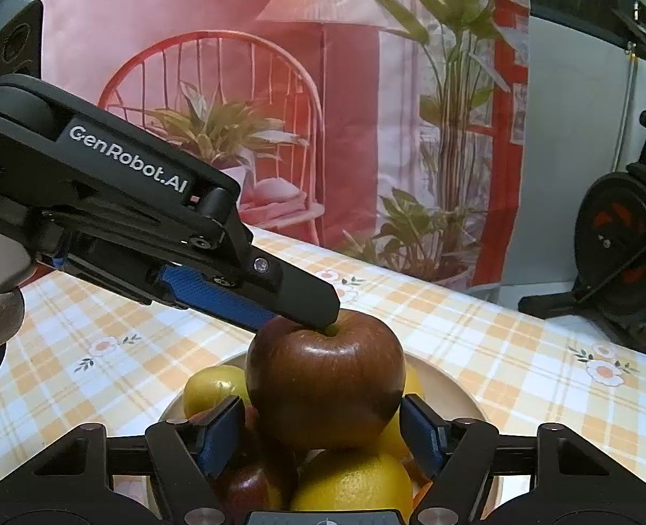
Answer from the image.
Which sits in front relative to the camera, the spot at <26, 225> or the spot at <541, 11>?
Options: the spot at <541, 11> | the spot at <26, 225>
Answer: the spot at <26, 225>
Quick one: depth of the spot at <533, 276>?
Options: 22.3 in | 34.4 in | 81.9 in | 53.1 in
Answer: 53.1 in
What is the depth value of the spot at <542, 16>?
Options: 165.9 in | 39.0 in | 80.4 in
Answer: 39.0 in
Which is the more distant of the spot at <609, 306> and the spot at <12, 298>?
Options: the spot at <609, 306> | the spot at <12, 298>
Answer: the spot at <609, 306>
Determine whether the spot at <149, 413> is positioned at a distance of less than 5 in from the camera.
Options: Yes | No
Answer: No
